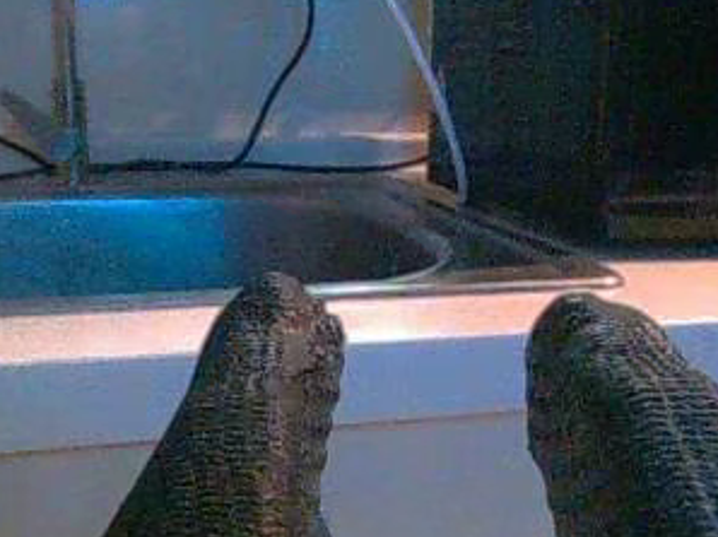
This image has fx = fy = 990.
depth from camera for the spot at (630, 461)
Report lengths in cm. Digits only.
7.3
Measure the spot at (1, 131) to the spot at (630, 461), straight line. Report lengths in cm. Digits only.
78.1
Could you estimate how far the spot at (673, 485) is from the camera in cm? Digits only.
6.8
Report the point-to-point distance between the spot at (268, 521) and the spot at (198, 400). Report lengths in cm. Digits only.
1.6
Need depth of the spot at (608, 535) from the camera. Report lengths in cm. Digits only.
7.4
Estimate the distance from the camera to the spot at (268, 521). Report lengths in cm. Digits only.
6.8
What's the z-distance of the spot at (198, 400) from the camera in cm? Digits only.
8.0
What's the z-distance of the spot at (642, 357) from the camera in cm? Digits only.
8.2
